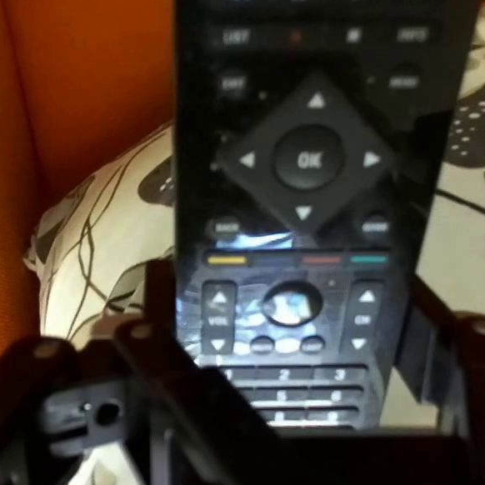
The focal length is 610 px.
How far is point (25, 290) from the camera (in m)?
0.450
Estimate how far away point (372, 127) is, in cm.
11.8
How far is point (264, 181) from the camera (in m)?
0.125
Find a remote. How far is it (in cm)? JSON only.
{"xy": [327, 6], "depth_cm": 10.7}
